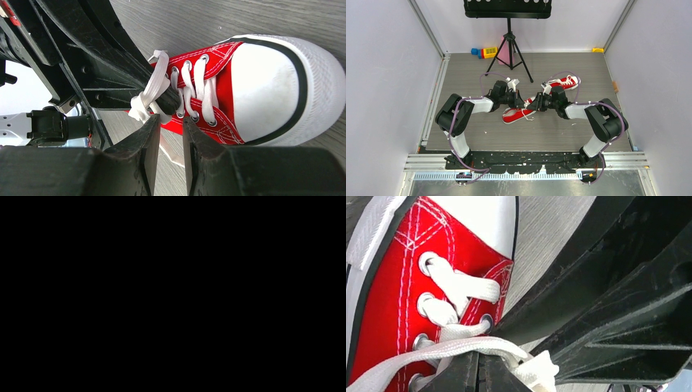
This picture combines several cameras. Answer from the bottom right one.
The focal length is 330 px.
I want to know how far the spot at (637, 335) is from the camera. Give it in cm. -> Looks like 14.8 cm.
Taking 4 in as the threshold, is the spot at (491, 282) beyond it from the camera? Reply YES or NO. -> YES
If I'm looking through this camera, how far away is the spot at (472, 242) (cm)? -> 15.0 cm.
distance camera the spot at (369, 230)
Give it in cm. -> Roughly 12.9 cm from the viewpoint.
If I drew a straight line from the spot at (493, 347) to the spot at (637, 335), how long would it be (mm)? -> Roughly 66 mm in a straight line.
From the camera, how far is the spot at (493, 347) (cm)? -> Approximately 11.9 cm.
